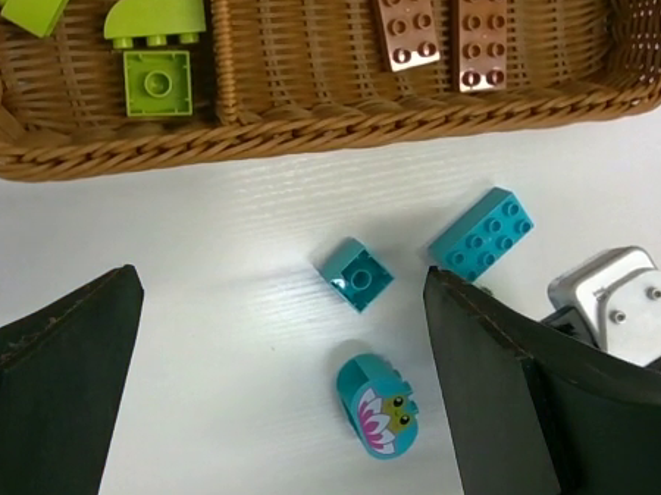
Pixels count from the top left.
**Question:** Dragging the small green brick at (159,90) to the left in the image: away from the centre or toward the centre?
**Answer:** away from the centre

**Question:** In which direction, right or left, would the small green brick at (159,90) travel across the frame if it were taken away from the middle?
**Answer:** left

